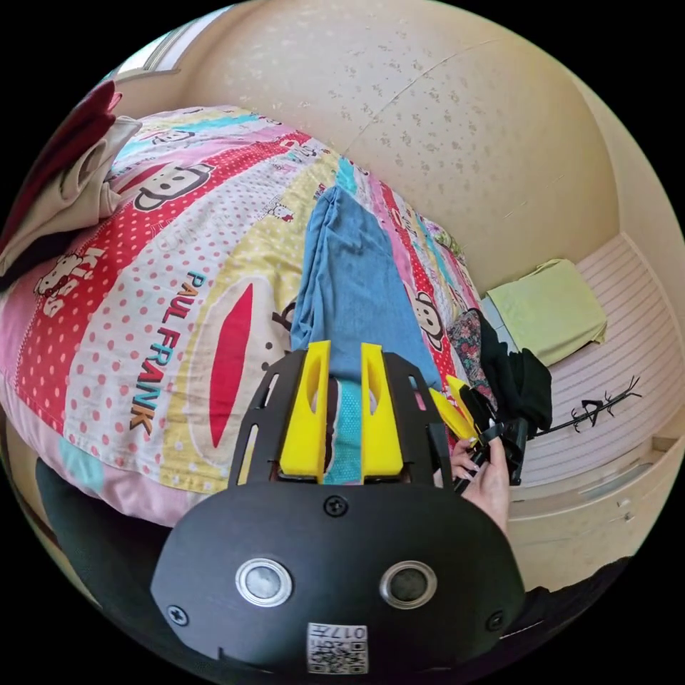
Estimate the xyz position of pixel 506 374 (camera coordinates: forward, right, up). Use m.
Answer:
(0.591, 0.594, -0.091)

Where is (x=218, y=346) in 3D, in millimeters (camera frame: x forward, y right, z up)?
(207, -145, 4)

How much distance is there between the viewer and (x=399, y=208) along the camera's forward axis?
1.117 metres

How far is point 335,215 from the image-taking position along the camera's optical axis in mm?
438

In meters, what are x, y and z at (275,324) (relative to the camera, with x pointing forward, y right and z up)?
(0.264, -0.094, 0.035)

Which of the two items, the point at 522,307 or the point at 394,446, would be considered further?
the point at 522,307

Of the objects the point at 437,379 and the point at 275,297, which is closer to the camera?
the point at 275,297

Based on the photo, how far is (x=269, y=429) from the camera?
0.072m

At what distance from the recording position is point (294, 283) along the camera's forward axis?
322 millimetres

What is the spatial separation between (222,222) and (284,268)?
0.152 metres

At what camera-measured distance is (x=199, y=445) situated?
0.156 m

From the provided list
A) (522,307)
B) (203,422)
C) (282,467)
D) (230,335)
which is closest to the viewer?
(282,467)

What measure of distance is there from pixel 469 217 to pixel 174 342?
213.7cm

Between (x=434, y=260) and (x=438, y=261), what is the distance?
6.9 centimetres

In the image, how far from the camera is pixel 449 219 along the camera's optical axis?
1433mm

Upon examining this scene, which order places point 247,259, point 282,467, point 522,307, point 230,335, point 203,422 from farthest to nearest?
point 522,307 > point 247,259 > point 230,335 > point 203,422 > point 282,467

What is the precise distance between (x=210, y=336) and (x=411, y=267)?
72.1 centimetres

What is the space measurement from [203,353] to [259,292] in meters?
0.119

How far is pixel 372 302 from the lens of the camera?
1.399ft

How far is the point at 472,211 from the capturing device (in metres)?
1.316

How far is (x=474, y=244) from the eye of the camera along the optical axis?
1.593 metres

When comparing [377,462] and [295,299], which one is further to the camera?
[295,299]

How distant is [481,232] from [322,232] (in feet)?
6.367
